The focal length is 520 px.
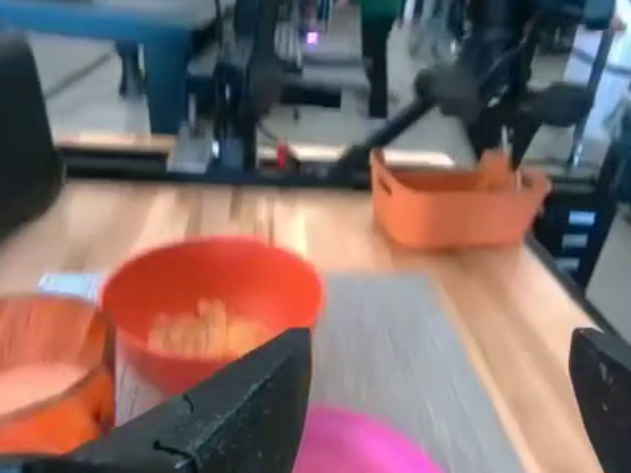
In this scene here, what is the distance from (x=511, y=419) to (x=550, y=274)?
0.819 feet

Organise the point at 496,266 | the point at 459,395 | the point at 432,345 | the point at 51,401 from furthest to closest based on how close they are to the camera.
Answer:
the point at 496,266, the point at 432,345, the point at 459,395, the point at 51,401

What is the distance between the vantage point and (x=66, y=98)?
11.303 ft

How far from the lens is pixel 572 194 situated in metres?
0.747

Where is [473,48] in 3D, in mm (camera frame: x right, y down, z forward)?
(151, -180, 484)

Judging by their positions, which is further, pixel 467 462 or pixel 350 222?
pixel 350 222

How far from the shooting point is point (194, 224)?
23.97 inches

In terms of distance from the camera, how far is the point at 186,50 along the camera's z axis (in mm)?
1009

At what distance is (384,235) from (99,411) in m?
0.415

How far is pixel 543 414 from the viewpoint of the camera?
0.371 m

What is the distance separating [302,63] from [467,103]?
0.705 metres

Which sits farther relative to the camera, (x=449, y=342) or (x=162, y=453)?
(x=449, y=342)

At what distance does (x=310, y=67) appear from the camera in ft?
3.644

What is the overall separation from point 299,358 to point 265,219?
543 millimetres

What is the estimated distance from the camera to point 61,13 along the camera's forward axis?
970 mm

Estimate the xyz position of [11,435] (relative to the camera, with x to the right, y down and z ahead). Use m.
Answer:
(-0.119, 0.079, 0.220)

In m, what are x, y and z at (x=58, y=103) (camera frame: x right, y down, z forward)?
(-1.502, -0.786, 3.356)

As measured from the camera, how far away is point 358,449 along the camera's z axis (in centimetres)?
32.2

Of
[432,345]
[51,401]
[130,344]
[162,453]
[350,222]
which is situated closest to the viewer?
[162,453]

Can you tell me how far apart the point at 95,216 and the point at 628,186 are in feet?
2.465

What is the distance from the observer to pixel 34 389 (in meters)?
0.285

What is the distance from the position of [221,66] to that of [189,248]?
12.35 inches

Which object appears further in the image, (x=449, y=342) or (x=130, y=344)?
(x=449, y=342)
